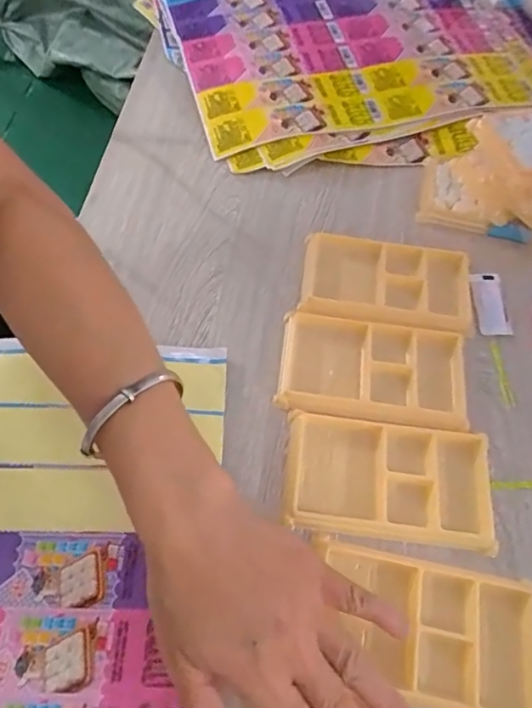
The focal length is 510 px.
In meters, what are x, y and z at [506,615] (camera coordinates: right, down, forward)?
(0.147, 0.159, 0.309)

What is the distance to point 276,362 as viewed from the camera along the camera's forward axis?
0.382 metres

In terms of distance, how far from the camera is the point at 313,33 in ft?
1.832

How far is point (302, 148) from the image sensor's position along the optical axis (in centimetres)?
47.5

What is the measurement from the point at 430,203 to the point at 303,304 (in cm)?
16.9

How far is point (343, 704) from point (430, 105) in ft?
1.680

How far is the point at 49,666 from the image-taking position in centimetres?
27.2

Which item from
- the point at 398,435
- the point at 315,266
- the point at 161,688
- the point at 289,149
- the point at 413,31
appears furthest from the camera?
the point at 413,31

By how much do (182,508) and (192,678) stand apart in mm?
81

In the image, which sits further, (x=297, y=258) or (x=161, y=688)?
(x=297, y=258)

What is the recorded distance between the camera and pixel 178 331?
0.385 metres

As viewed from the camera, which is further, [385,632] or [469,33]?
[469,33]

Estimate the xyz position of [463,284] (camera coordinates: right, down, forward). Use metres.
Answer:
(0.162, -0.057, 0.417)

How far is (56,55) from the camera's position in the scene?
1.494m

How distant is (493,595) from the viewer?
316 mm

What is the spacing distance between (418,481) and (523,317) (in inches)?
7.01

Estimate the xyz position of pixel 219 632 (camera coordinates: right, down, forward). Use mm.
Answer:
(-22, 132, 240)

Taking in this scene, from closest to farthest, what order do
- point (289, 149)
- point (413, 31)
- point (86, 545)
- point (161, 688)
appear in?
point (161, 688), point (86, 545), point (289, 149), point (413, 31)

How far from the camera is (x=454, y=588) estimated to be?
0.995 feet

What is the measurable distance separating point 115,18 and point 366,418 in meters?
1.622

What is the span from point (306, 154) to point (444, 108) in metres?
0.166

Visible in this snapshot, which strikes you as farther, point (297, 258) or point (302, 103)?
point (302, 103)

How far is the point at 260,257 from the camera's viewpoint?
42.3 centimetres
